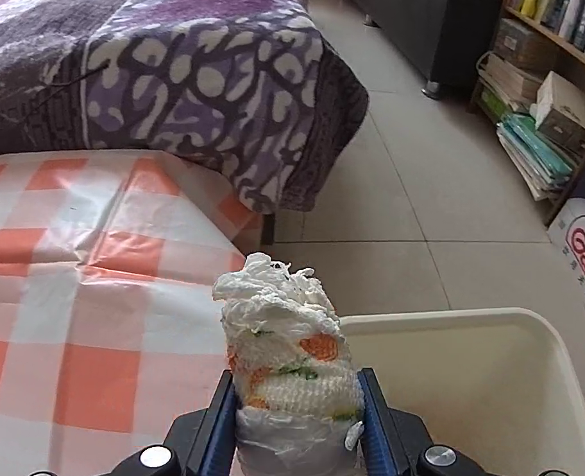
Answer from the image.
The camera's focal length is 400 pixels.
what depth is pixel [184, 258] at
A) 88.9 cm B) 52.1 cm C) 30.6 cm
C
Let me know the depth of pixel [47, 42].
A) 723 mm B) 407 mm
B
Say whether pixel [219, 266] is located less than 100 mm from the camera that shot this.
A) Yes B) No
B
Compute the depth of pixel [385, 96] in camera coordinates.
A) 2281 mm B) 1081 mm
B
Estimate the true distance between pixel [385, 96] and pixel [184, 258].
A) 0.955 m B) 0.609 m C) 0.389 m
A
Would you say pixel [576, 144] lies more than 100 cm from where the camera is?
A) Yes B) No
B
